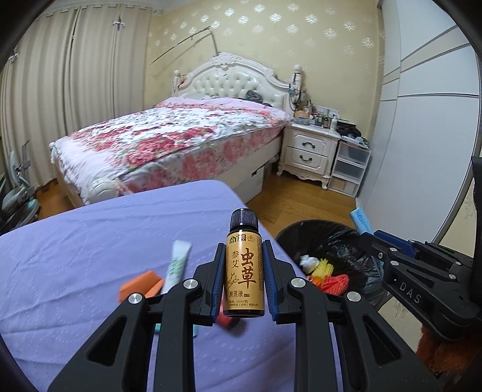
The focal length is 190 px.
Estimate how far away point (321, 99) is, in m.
1.649
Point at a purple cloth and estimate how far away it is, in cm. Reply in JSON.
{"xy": [107, 253], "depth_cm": 21.4}
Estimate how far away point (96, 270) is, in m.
0.185
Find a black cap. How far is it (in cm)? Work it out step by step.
Position in the image: (243, 216)
Opposite edges: (230, 219), (257, 219)
Apparent size = 257 - 230 = 27 px
Physical size ≈ 1.8 cm
Distance = focal length · physical size / apparent size = 190 · 1.8 / 27 = 12.7 cm
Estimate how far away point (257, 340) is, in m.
0.147
